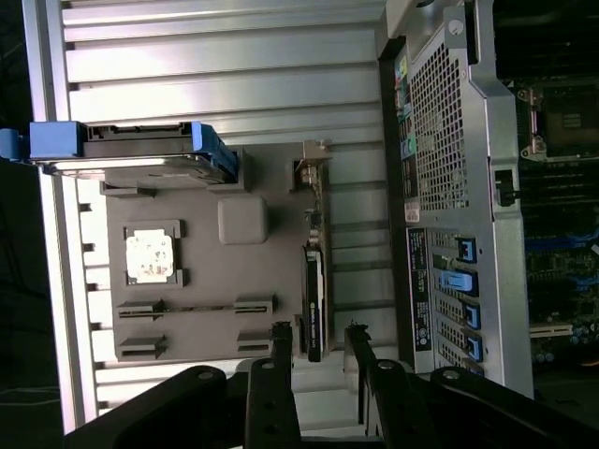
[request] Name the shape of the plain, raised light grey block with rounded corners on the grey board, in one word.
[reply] Square
[request] Find out if the spot at (x=314, y=308) is farther than 0.5 m from the camera
[reply] No.
[request] If I'm looking through this camera, how far away is the point at (x=563, y=95)? (Unit: metres) Tell me briefly.
[reply] Looks like 0.348 m.
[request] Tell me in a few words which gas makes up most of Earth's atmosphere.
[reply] Nitrogen
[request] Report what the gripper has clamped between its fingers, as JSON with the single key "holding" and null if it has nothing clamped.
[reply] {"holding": null}
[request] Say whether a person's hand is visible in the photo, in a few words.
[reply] No, there isn't one.
[request] Along the viewing direction, how far away is the point at (x=328, y=14)? (Unit: metres) Tell me briefly.
[reply] I'd say 0.361 m.
[request] Report the depth value at the point at (x=145, y=26). (Unit: metres) Tell me briefly.
[reply] I'd say 0.360 m.
